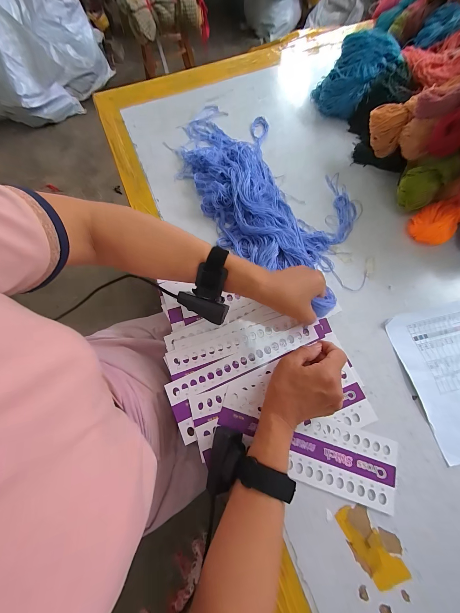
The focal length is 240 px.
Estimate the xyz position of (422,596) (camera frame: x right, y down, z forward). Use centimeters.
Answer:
(22.2, 33.4, 27.3)

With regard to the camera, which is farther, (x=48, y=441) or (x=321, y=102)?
(x=321, y=102)

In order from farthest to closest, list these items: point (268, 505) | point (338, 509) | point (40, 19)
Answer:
point (40, 19), point (338, 509), point (268, 505)

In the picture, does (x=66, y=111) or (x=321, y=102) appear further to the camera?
(x=66, y=111)

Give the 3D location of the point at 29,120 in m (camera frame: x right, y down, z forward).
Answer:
(-1.234, -1.142, 1.456)

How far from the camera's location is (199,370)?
35.2 cm

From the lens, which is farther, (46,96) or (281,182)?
(46,96)

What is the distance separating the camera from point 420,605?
0.271 metres

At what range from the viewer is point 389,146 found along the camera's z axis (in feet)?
1.484

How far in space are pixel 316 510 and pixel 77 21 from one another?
2.413 m

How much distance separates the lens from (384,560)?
0.284 m

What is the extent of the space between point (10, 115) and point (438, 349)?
2370mm

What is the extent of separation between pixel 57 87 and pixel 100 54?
1.468ft

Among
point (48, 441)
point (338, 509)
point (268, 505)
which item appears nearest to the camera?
point (48, 441)

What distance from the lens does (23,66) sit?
1245 millimetres

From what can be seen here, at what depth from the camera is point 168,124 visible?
551mm

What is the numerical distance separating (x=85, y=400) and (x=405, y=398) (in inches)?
16.07

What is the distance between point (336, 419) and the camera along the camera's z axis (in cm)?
33.3

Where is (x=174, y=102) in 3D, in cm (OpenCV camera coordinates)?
(-13.4, -48.9, 56.7)

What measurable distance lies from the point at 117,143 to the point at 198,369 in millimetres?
524

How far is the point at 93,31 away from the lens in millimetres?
1443

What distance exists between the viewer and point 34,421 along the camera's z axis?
160mm

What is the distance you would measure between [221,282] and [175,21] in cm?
172.4
